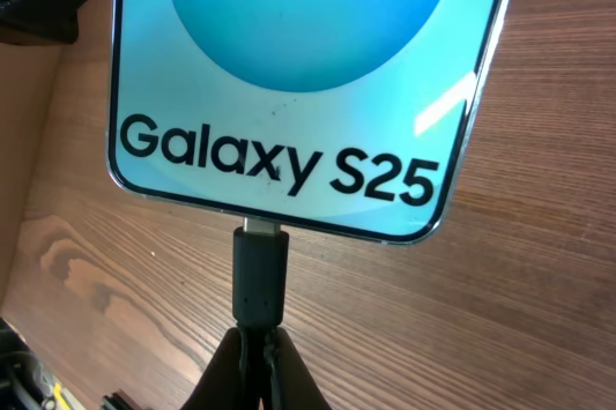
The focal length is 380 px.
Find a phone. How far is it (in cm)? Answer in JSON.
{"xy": [292, 104], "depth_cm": 6.4}
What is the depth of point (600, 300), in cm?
24.1
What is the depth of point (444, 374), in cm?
28.6
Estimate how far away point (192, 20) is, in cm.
6.4
